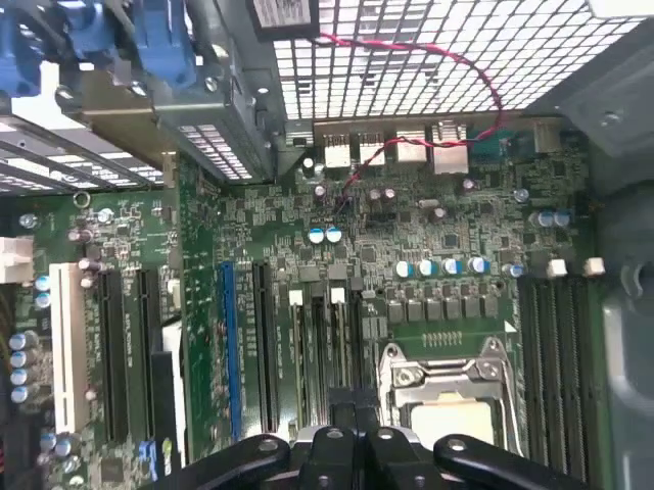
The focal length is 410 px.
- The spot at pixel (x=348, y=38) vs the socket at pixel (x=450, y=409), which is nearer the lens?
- The spot at pixel (x=348, y=38).
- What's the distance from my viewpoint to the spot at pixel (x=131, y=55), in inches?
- 4 inches.
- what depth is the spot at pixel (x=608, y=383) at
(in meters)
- 0.22 meters.
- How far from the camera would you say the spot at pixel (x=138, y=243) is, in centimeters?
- 22 centimeters.
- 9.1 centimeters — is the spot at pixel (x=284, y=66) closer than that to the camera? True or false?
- False.
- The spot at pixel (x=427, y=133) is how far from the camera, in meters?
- 0.20 meters.
